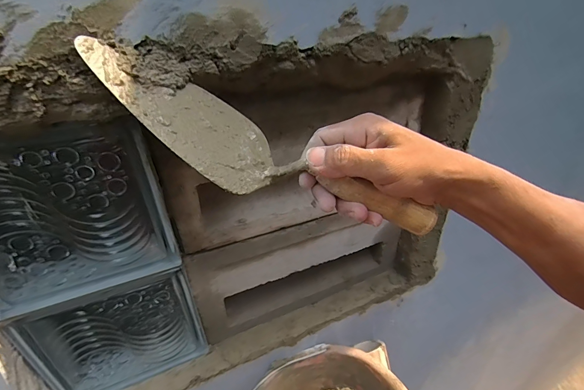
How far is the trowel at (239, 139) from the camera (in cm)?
28.2
